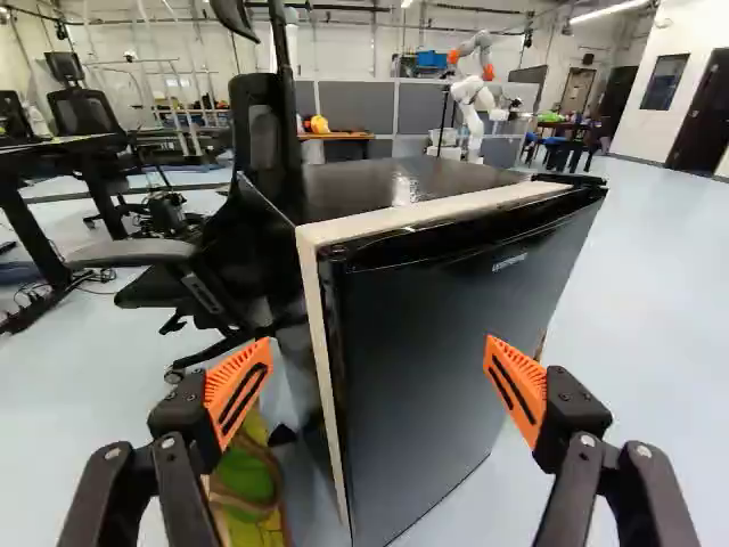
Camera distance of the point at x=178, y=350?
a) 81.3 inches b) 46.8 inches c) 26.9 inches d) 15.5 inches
b
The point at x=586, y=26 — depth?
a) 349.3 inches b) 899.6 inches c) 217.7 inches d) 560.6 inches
c
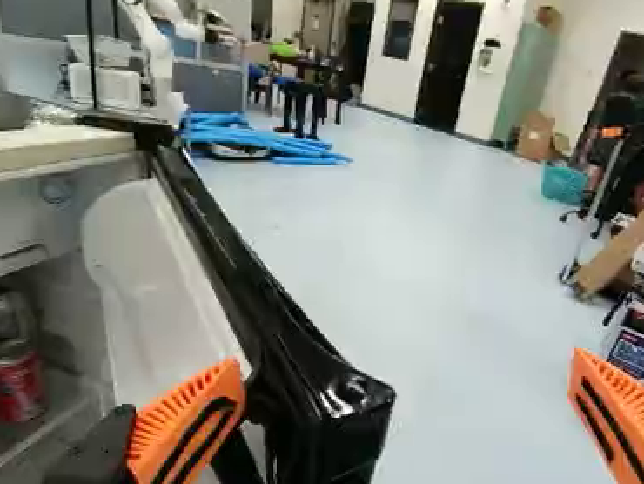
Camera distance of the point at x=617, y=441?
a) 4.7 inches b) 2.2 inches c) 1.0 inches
a
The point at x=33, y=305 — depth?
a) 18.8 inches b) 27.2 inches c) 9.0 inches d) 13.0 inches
b
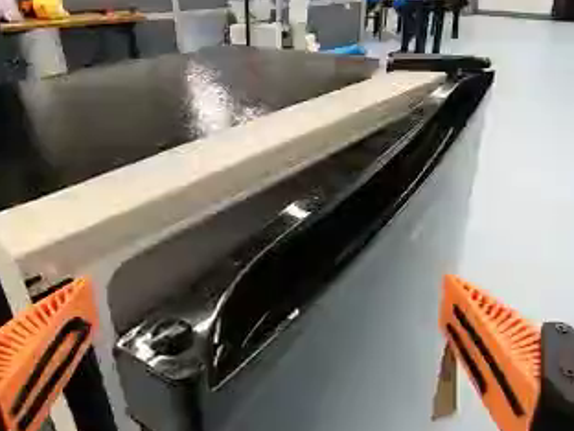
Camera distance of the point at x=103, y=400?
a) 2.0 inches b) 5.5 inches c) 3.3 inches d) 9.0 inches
d
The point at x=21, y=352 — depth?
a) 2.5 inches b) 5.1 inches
b
